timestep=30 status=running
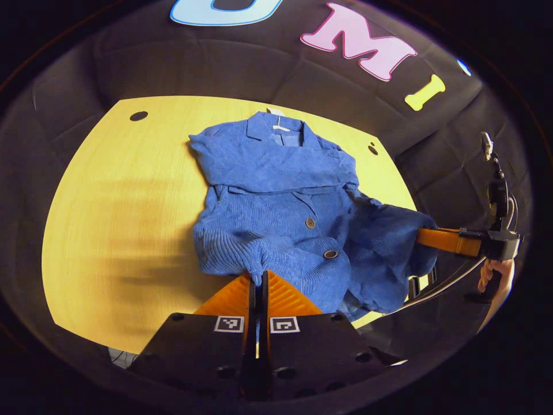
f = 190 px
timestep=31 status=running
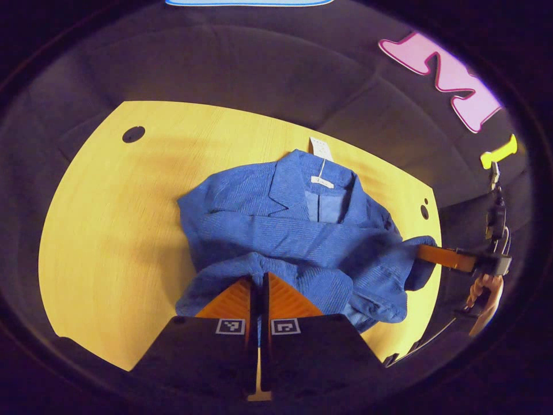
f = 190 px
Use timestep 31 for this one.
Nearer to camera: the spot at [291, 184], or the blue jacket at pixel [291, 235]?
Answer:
The blue jacket at pixel [291, 235]
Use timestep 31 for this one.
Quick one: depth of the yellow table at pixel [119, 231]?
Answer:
23.7 cm
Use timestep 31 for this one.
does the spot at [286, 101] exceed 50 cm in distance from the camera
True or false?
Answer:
False
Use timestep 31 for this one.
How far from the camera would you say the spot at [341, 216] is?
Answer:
35.7 cm
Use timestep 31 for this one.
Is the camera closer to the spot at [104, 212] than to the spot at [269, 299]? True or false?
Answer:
False
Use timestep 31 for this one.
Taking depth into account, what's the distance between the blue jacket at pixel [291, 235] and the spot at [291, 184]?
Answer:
11.5 cm
